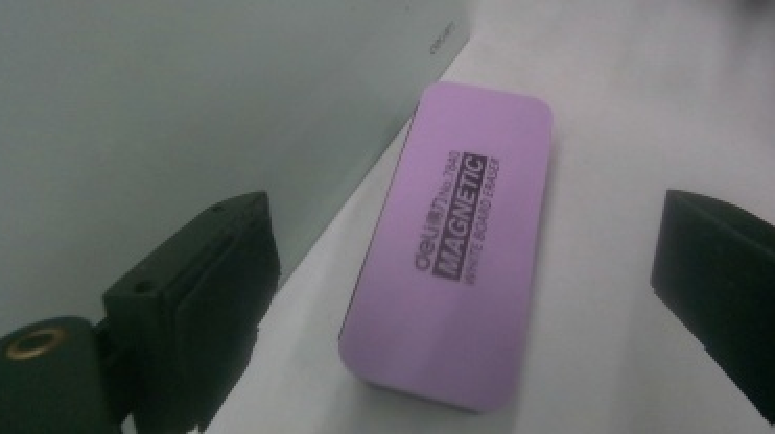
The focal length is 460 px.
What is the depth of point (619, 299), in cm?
16.4
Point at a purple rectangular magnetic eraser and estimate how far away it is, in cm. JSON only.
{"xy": [433, 332], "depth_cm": 13.0}
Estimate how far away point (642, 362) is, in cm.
15.3
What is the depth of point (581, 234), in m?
0.18
